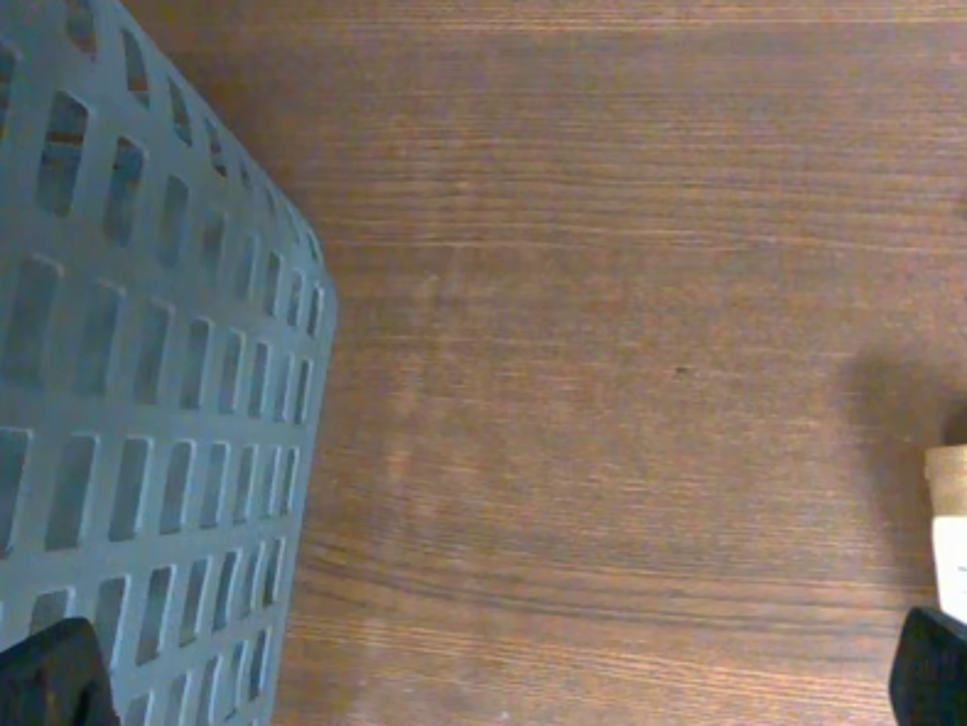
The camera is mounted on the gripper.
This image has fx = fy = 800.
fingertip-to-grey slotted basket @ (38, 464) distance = 13 cm
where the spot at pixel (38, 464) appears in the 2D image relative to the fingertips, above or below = above
